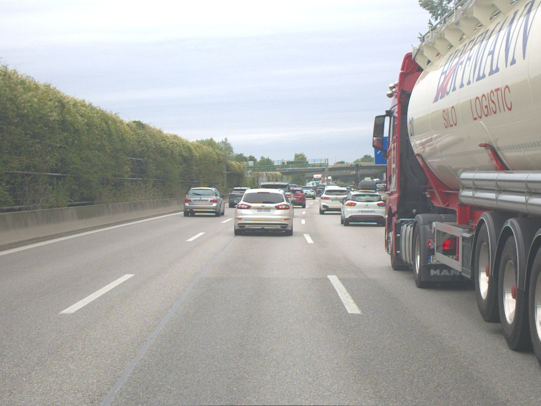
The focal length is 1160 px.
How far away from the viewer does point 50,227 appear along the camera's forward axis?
33.0 m

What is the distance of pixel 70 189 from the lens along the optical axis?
3791cm

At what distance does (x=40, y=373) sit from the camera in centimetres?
944

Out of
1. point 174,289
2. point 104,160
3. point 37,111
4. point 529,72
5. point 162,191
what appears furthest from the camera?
point 162,191

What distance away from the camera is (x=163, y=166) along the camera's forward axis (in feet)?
210

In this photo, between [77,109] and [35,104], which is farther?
[77,109]

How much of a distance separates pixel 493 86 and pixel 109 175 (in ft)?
114

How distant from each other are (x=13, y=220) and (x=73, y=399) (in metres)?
21.2

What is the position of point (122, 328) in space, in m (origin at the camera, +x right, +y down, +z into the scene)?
(-1.57, 1.33, 12.36)

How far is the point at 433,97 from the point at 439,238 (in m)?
2.21

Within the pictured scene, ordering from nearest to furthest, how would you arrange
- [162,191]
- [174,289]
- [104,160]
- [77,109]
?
[174,289]
[77,109]
[104,160]
[162,191]

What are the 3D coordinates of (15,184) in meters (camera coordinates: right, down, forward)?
(-6.71, -0.49, 30.43)

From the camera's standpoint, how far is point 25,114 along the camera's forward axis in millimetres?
31302

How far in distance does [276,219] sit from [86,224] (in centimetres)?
732

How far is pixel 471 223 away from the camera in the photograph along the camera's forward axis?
1606 centimetres

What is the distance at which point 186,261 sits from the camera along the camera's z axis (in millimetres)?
23276

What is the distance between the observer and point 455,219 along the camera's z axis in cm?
1615

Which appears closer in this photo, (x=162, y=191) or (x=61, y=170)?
(x=61, y=170)

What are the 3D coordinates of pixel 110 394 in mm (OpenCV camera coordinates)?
(-1167, 1385, 8461)

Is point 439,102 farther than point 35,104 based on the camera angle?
No

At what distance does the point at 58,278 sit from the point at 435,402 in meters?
11.3

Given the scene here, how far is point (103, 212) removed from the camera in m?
42.2

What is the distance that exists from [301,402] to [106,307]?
21.4 feet
